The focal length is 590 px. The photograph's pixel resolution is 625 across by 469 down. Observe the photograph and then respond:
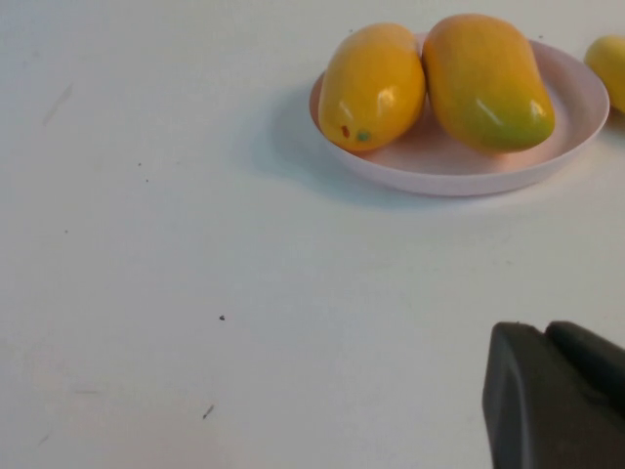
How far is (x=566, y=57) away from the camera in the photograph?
39.8 centimetres

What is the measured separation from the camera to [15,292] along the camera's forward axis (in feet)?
1.013

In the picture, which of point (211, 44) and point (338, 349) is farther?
point (211, 44)

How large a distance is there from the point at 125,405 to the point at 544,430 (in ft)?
0.678

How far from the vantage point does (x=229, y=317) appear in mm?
283

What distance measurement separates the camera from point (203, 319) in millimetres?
283

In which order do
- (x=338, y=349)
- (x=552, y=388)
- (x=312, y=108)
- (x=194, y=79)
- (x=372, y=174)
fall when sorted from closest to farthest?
(x=552, y=388)
(x=338, y=349)
(x=372, y=174)
(x=312, y=108)
(x=194, y=79)

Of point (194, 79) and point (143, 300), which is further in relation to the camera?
point (194, 79)

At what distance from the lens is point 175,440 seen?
23.7cm

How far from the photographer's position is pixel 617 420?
82mm

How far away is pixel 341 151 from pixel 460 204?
75mm

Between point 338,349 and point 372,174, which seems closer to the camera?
point 338,349

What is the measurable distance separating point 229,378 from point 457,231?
0.469 feet

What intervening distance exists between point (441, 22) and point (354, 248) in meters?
0.163

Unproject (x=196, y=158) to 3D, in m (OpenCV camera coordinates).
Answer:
(-0.074, -0.058, 0.389)

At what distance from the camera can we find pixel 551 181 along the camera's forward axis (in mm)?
340

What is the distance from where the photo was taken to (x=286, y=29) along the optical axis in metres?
0.535

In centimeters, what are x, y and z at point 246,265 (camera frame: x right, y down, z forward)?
(-3.3, 0.9, 30.9)

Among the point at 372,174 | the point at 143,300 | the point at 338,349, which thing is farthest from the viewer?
the point at 372,174

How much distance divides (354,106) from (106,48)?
0.306 metres

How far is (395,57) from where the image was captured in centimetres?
34.8

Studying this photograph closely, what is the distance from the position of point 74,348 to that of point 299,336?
0.105 metres

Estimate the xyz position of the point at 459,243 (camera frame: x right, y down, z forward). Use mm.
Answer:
(78, -2, 307)
